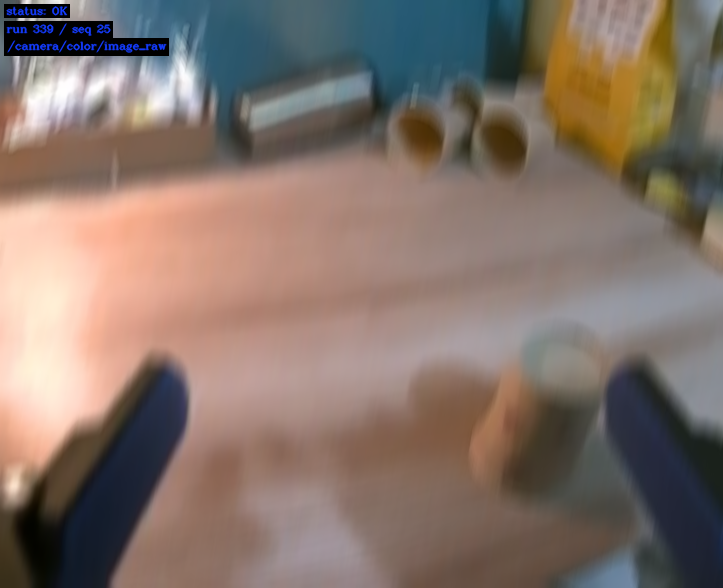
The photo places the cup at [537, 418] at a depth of 285 mm.
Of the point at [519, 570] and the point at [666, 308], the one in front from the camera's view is the point at [519, 570].
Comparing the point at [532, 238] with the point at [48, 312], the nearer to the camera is the point at [48, 312].
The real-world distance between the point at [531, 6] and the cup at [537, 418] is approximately 647 mm.
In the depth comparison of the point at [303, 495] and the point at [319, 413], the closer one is the point at [303, 495].
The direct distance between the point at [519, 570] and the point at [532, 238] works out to 325 mm.
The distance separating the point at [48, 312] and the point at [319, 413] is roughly 229 mm.
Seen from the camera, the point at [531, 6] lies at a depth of 714 mm.
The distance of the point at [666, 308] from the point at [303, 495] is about 336 mm.
